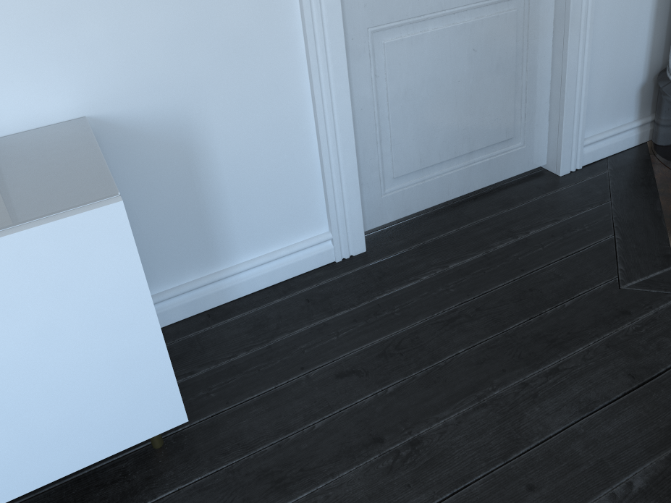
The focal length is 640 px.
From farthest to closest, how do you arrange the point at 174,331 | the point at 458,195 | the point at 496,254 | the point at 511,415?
the point at 458,195 > the point at 496,254 > the point at 174,331 > the point at 511,415

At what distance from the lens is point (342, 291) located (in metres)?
2.14

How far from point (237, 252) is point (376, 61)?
0.78 meters

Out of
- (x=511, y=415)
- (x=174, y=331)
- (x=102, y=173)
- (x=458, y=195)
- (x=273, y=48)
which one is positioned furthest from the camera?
(x=102, y=173)

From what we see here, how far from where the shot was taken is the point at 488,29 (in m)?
2.20

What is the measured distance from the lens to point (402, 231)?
2390mm

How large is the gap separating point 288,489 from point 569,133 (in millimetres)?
1749

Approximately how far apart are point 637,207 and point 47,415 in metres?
2.04

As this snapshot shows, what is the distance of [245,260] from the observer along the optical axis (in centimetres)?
213

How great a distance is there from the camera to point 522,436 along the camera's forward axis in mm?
1594

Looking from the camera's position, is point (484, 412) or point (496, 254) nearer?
point (484, 412)

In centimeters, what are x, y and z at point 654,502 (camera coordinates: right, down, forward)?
(68, 53, 142)

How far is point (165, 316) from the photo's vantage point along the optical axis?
2.07m

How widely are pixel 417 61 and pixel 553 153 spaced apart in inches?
32.1

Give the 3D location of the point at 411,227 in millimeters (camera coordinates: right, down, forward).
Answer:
(287, -91, 2409)

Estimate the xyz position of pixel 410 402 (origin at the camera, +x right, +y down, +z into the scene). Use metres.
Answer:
(0.19, 0.39, 1.72)

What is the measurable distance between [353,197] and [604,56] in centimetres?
120

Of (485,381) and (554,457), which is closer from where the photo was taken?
(554,457)

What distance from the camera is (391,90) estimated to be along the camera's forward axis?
7.00 feet

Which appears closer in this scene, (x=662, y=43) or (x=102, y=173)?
(x=662, y=43)

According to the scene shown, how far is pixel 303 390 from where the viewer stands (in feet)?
5.90

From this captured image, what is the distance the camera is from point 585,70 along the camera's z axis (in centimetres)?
240

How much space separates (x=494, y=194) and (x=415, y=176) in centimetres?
39
